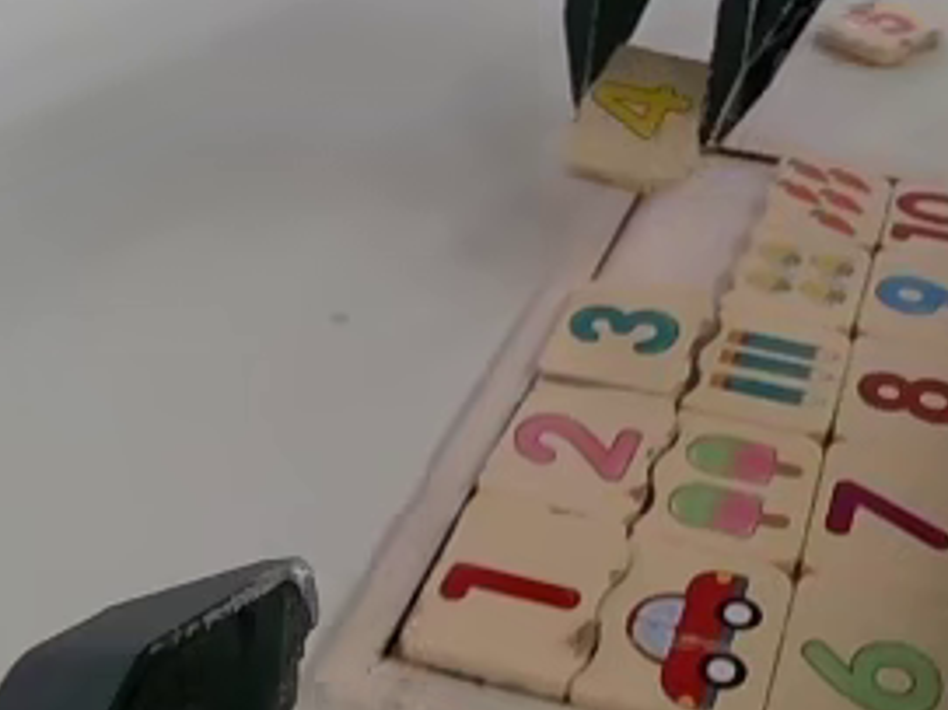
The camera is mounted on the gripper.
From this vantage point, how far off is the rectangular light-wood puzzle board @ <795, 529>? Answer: It's roughly 23.1 centimeters from the lens.
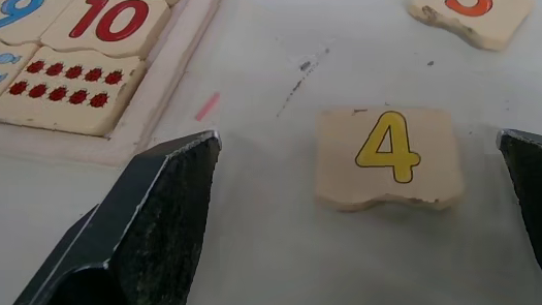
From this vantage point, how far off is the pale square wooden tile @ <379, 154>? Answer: It's roughly 10.1 centimeters from the lens.
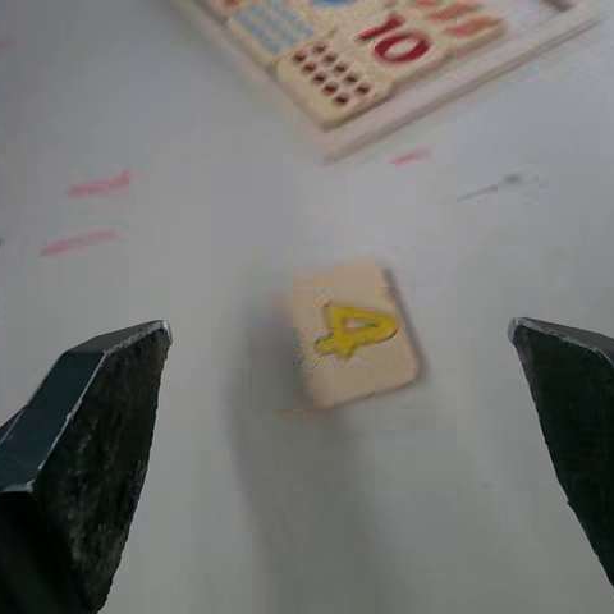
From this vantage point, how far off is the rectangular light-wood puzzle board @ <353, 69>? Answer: It's roughly 17.1 centimeters from the lens.
